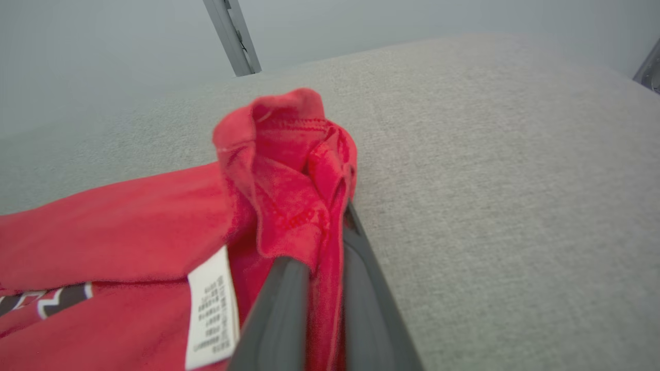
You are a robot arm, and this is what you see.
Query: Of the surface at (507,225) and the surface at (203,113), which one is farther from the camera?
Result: The surface at (203,113).
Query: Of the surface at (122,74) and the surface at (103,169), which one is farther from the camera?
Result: The surface at (122,74).
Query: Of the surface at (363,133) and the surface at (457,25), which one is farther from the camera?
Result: The surface at (457,25).
